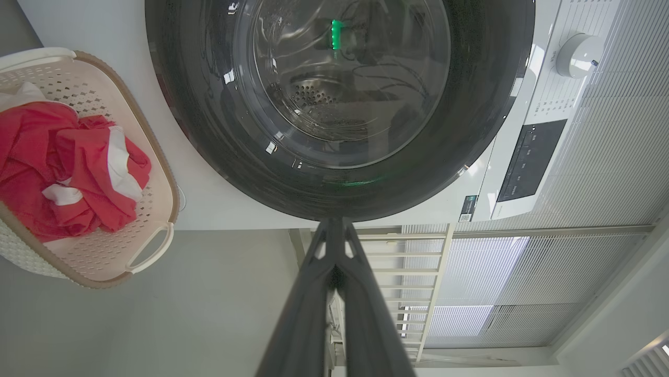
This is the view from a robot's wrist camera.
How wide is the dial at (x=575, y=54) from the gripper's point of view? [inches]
2.2in
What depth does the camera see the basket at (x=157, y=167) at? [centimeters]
45.7cm
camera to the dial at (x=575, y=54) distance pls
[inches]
12.9in
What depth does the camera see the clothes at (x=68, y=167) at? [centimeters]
32.6cm
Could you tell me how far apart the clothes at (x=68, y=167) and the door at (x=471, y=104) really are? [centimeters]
55.9cm
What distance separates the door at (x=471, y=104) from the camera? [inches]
13.9in
